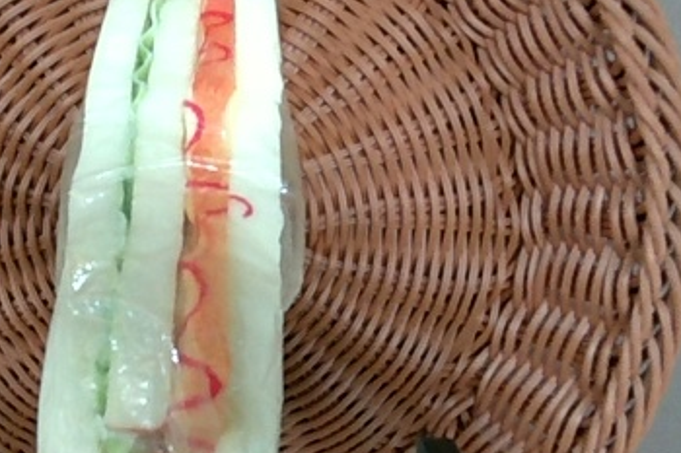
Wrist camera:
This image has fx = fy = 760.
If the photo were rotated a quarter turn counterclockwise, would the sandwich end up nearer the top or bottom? bottom
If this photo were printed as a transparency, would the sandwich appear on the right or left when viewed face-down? right
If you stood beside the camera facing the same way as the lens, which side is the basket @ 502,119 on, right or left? right
